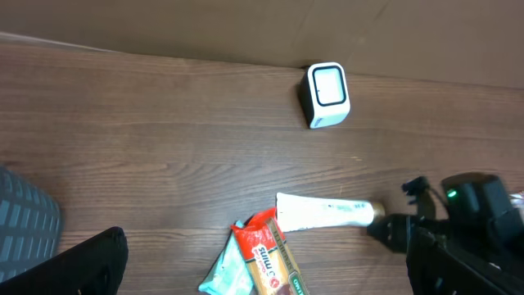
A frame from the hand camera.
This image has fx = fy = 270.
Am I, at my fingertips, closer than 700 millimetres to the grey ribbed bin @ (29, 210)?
yep
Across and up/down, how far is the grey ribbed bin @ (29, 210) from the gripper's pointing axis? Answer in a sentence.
Move the gripper 313 millimetres left and 157 millimetres down.
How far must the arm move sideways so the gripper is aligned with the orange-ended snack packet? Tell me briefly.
Just about 5 millimetres left.
